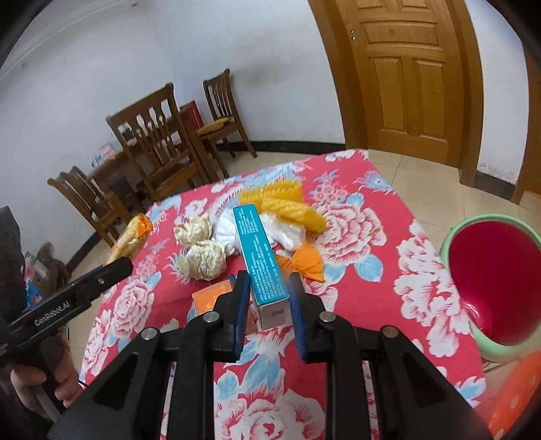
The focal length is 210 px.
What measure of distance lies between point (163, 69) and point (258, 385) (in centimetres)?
308.3

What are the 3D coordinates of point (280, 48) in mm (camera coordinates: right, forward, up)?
(85, 1104, 1271)

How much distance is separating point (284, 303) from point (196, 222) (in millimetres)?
257

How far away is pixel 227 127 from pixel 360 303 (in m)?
1.791

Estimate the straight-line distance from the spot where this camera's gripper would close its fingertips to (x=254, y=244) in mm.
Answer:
29

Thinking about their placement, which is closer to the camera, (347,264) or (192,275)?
(347,264)

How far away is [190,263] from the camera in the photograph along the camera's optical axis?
24.3 centimetres

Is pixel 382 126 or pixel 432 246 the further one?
pixel 382 126

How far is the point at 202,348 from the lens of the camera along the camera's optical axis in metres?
0.060

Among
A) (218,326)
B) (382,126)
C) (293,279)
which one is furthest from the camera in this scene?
(382,126)

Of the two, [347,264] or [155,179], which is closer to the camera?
[347,264]

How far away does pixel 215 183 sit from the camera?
502 mm

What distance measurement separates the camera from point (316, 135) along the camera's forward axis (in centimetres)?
151.8

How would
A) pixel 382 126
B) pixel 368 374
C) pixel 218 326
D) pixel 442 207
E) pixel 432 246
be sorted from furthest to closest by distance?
pixel 382 126
pixel 442 207
pixel 432 246
pixel 368 374
pixel 218 326

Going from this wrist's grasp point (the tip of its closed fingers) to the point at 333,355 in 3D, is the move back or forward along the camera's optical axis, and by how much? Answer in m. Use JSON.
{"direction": "back", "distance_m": 0.071}

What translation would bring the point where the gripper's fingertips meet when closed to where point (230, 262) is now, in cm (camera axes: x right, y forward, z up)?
(-5.5, 15.9, -1.8)

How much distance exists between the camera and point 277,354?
0.177 metres

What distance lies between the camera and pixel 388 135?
1.275 m

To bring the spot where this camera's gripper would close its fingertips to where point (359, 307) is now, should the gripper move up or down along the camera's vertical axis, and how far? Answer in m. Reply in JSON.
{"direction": "down", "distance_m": 0.049}

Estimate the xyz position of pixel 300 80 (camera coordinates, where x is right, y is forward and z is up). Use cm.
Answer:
(23.1, 123.8, 104.6)

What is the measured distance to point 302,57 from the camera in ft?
3.543

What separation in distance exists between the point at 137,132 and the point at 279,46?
1136mm

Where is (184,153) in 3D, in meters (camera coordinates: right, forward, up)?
(-0.509, 1.138, 0.431)

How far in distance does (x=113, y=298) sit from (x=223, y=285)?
29.3 cm

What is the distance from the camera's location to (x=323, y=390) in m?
0.137

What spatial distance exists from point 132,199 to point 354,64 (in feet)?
6.141

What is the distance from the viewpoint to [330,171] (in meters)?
0.389
